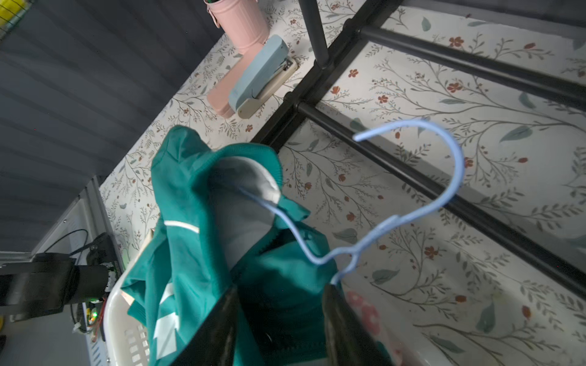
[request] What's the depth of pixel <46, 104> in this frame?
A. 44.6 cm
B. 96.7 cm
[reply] A. 44.6 cm
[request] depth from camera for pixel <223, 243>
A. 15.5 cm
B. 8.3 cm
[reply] A. 15.5 cm
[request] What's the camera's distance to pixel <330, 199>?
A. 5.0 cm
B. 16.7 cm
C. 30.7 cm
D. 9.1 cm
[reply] C. 30.7 cm
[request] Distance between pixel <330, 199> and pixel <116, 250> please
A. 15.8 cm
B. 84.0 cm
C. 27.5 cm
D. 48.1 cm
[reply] D. 48.1 cm
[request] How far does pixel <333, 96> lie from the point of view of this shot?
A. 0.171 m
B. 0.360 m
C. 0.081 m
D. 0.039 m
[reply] B. 0.360 m
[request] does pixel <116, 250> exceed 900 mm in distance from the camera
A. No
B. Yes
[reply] A. No
